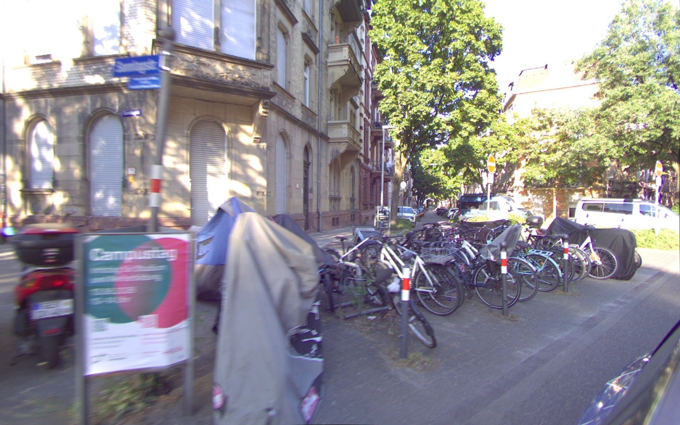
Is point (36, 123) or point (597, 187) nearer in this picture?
point (36, 123)

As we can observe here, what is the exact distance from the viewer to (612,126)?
2203 cm

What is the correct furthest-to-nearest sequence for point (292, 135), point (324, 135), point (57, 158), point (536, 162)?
point (536, 162)
point (324, 135)
point (292, 135)
point (57, 158)

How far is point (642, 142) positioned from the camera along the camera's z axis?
24.6 metres

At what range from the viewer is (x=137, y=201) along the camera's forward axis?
32.1ft

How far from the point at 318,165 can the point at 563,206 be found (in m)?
33.5

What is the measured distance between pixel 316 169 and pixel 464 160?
26.3m

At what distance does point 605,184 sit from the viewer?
36.1m

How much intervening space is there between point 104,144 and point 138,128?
57.5 inches

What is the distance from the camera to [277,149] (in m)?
12.8

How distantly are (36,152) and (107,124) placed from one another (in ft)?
9.43

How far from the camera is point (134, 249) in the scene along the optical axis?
2.25m

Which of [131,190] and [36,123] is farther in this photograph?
[36,123]

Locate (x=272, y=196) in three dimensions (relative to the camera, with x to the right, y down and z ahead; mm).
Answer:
(-2129, -379, 11932)

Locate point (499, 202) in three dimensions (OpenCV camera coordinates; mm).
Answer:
(12762, -473, 27348)

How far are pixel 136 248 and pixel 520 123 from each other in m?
39.6

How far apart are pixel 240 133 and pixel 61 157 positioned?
17.2 ft

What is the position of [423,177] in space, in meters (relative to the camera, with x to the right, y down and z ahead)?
(18.37, -6.24, 73.46)

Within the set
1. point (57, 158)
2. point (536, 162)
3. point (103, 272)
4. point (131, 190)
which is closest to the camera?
point (103, 272)

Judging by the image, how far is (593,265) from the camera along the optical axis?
710 cm

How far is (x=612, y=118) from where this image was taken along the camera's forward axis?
74.0ft

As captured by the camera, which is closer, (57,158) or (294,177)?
(57,158)

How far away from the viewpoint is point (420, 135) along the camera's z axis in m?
19.0
